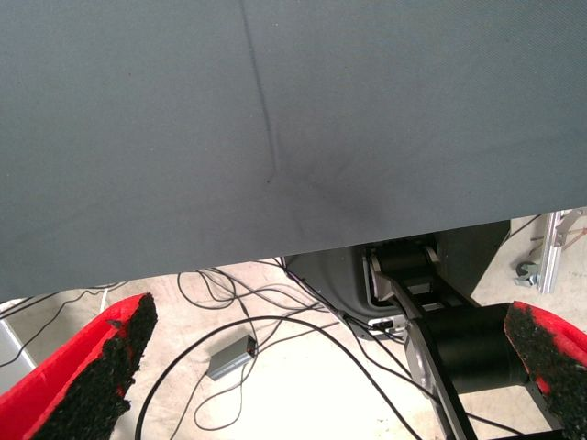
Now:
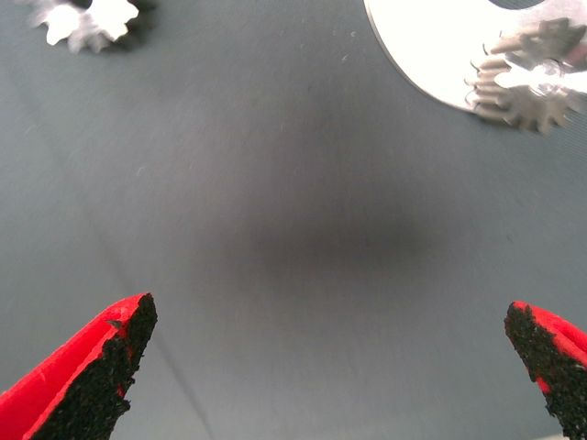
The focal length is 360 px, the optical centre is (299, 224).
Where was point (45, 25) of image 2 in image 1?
out of view
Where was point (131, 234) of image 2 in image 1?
out of view
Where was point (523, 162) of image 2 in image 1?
out of view
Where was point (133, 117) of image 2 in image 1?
out of view
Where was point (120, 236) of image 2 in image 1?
out of view
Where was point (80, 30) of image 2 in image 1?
out of view
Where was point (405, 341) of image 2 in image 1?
[472, 56]
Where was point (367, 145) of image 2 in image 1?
out of view
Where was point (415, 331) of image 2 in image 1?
[482, 44]
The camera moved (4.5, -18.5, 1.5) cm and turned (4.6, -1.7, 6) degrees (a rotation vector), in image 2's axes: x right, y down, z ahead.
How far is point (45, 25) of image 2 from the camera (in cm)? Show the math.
Match in image 1: out of view, so can't triangulate
Depth ~ 15.7 cm
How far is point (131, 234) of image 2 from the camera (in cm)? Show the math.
Match in image 1: out of view, so can't triangulate
Depth ~ 19.6 cm
